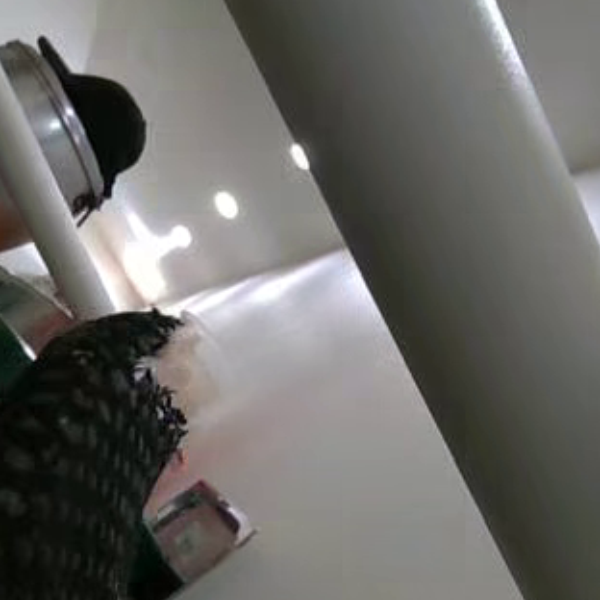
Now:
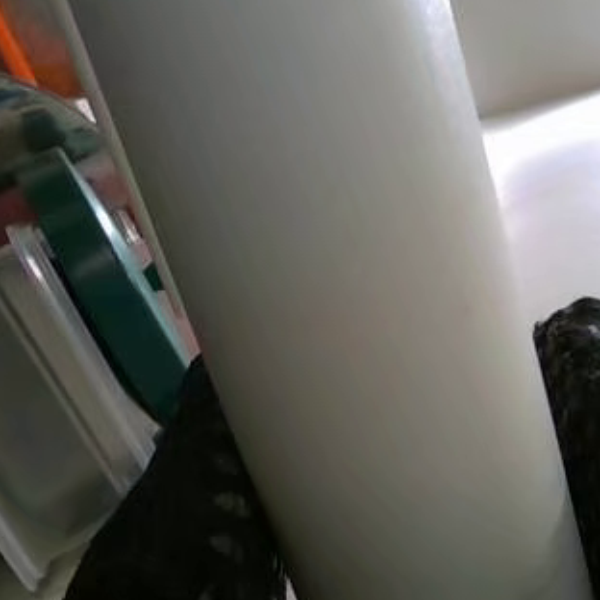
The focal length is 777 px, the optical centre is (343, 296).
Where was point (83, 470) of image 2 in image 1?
out of view
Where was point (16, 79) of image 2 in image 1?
out of view
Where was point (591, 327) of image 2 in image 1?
on the gripper
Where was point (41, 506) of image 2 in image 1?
out of view
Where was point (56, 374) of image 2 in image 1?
hidden
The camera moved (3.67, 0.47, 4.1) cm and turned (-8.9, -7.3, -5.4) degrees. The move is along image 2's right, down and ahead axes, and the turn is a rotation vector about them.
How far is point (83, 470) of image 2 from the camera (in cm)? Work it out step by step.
Same point in image 1: out of view, so can't triangulate
Depth by eye: about 67.7 cm
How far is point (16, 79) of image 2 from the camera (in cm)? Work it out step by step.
Same point in image 1: out of view, so can't triangulate
Depth by eye: about 96.4 cm
